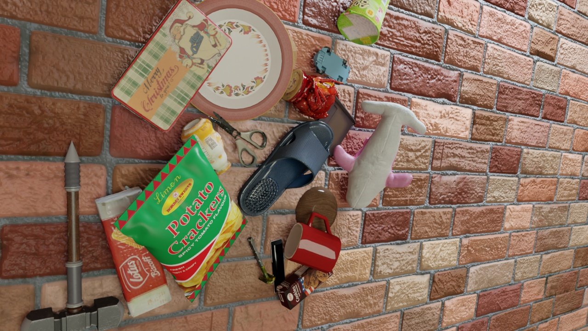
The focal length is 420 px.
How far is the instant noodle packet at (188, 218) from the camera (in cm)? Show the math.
Endpoints: (203, 152), (124, 240)
Physical span ≈ 21.1 cm
Span in pixels = √((203 − 124)² + (240 − 152)²) = 118 px
Depth = focal length × physical span ÷ span in pixels = 420 × 21.1 ÷ 118 = 75.1 cm
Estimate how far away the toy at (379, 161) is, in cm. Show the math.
Endpoints: (363, 100), (363, 207)
Physical span ≈ 24.9 cm
Span in pixels = 207 − 100 = 107 px
Depth = focal length × physical span ÷ span in pixels = 420 × 24.9 ÷ 107 = 97.7 cm
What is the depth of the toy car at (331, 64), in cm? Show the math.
Endpoints: (313, 56), (349, 73)
Physical span ≈ 8.7 cm
Span in pixels = √((349 − 313)² + (73 − 56)²) = 40 px
Depth = focal length × physical span ÷ span in pixels = 420 × 8.7 ÷ 40 = 91.3 cm
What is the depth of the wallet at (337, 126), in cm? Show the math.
Endpoints: (336, 96), (331, 156)
Physical span ≈ 13.7 cm
Span in pixels = √((336 − 331)² + (156 − 96)²) = 60 px
Depth = focal length × physical span ÷ span in pixels = 420 × 13.7 ÷ 60 = 95.9 cm
